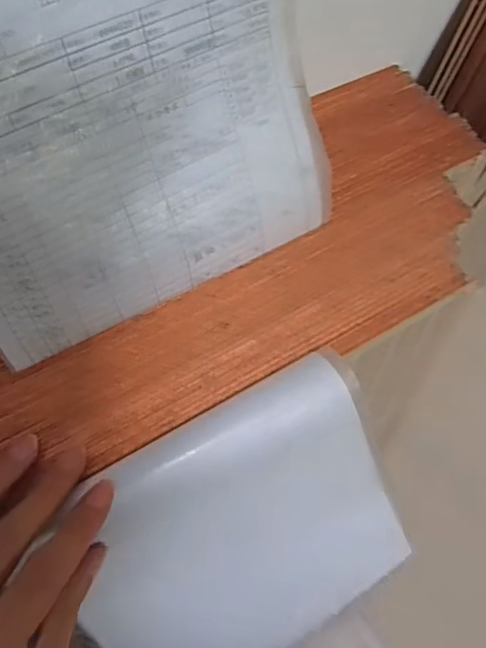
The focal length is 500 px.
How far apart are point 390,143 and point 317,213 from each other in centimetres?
9.8

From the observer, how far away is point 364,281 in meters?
0.330

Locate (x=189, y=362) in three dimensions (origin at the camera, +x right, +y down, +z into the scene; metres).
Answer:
(-0.032, 0.021, 0.295)

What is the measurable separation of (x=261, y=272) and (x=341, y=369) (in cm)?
7.3

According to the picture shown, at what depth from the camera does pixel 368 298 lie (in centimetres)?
32.7

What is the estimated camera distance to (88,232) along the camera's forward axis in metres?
0.245

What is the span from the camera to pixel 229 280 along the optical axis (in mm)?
314

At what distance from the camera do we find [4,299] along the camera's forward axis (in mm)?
242

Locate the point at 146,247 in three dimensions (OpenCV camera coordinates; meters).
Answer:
(-0.053, -0.042, 0.269)

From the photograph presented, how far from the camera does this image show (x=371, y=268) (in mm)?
334

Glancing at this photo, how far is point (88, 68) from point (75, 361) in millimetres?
159

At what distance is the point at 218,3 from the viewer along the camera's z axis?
0.221 metres

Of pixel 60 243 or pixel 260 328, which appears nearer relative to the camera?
pixel 60 243

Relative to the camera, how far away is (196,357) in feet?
0.973

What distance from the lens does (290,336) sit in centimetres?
31.0

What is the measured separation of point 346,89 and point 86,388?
29.2 centimetres

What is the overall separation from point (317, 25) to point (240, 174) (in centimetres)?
48.1

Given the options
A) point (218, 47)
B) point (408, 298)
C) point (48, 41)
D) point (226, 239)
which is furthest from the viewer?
point (408, 298)

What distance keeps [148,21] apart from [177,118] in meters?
0.050

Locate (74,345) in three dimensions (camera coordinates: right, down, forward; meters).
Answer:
(-0.097, 0.012, 0.284)

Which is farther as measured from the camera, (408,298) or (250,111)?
(408,298)

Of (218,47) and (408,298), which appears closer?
(218,47)

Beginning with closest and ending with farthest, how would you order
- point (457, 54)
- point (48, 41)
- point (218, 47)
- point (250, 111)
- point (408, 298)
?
1. point (48, 41)
2. point (218, 47)
3. point (250, 111)
4. point (408, 298)
5. point (457, 54)
